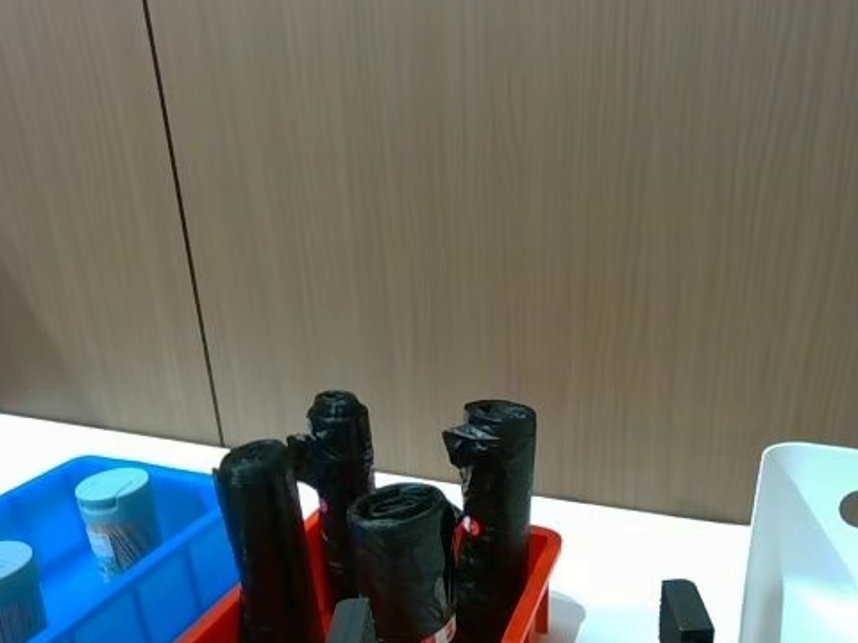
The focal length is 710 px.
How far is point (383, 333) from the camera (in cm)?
65.6
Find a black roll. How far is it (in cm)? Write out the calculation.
Location: (279, 629)
Edges: (237, 567), (306, 557)
Size in the image = √((306 - 237)² + (567 - 557)²) = 70 px
Actual size ≈ 3.7 cm
Depth = focal length · actual size / size in the image = 710 · 3.7 / 70 = 37.5 cm
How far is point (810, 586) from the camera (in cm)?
51.9
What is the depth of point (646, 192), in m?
0.542
